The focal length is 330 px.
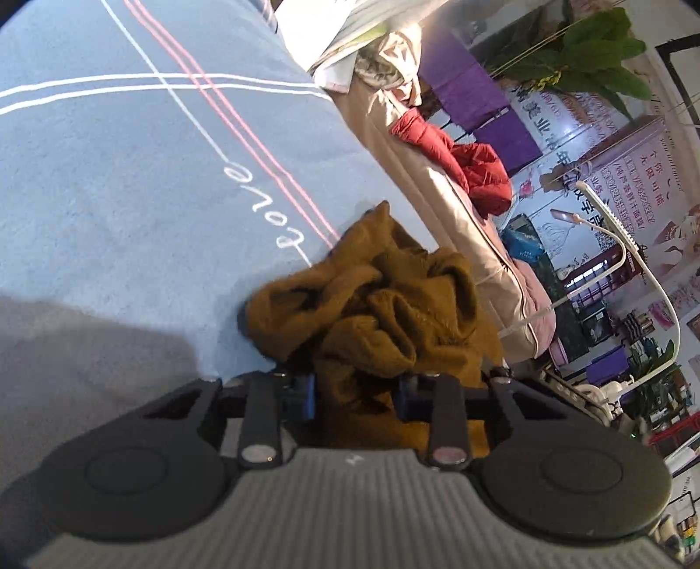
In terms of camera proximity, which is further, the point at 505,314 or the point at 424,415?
the point at 505,314

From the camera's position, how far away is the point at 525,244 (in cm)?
130.6

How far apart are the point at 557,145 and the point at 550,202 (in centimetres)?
63.8

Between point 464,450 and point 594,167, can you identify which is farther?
point 594,167

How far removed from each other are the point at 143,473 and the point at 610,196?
404.8cm

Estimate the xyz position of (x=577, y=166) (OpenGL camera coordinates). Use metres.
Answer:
(2.348, 1.240, -2.693)

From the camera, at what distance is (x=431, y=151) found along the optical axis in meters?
0.870

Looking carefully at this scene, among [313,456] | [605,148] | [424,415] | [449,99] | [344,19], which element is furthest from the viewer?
[605,148]

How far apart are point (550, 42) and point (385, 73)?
2.732 m

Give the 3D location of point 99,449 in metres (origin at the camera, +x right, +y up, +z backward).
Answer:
(-0.057, -0.037, -0.049)

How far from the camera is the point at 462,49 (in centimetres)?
138.6

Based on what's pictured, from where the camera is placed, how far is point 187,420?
68 millimetres

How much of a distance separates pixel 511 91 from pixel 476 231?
276.4 cm

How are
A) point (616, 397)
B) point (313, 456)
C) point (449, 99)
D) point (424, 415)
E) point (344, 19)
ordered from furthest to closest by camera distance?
1. point (449, 99)
2. point (616, 397)
3. point (344, 19)
4. point (424, 415)
5. point (313, 456)

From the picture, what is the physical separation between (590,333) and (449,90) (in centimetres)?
324.4

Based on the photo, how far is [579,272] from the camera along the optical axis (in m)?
3.121

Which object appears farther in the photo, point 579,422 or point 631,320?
point 631,320

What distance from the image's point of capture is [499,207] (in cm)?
100.5

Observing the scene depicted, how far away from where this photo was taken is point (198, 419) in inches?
2.74

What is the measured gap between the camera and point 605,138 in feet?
8.204

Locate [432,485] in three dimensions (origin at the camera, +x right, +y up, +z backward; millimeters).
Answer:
(15, -38, -53)

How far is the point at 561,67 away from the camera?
2.018m

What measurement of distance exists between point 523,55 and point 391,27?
2383 millimetres
